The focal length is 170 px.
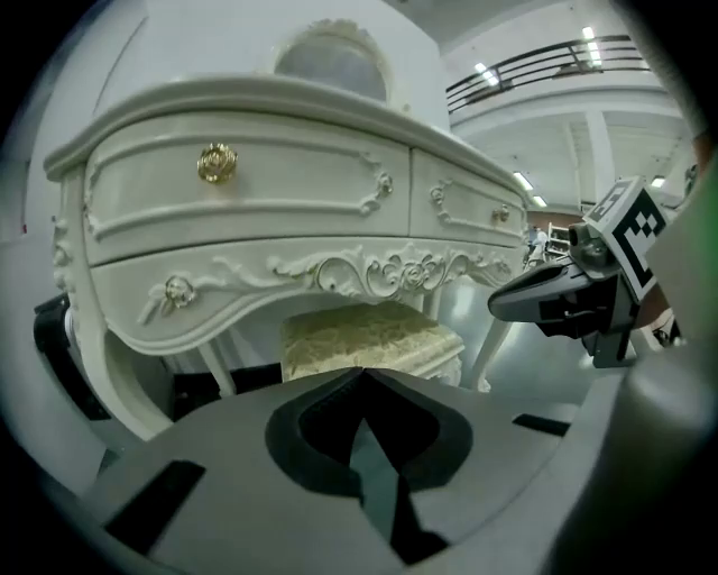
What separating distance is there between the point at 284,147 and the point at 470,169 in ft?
0.874

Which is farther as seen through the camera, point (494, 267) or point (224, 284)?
point (494, 267)

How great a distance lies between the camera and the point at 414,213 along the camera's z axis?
202mm

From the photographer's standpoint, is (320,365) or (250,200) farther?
(320,365)

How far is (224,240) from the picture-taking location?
4.59 inches

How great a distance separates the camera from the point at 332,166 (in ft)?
0.470

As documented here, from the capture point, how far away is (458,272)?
0.256m

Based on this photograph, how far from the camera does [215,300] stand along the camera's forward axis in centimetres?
12.1

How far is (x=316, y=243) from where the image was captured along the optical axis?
15.8cm

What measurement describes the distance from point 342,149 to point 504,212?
290 mm

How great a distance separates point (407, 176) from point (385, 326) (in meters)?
0.269

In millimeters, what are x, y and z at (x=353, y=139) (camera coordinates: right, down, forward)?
(-8, -152, 143)

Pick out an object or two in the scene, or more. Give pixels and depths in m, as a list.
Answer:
- stool [369, 336]: 0.305 m
- table [282, 191]: 0.129 m

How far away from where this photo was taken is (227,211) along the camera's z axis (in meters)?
0.110

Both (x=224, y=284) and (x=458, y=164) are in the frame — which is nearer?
(x=224, y=284)

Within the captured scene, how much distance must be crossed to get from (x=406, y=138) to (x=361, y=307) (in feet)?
1.194

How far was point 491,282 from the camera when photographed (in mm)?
303

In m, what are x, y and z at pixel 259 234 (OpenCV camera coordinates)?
(-0.088, -0.046, 0.130)
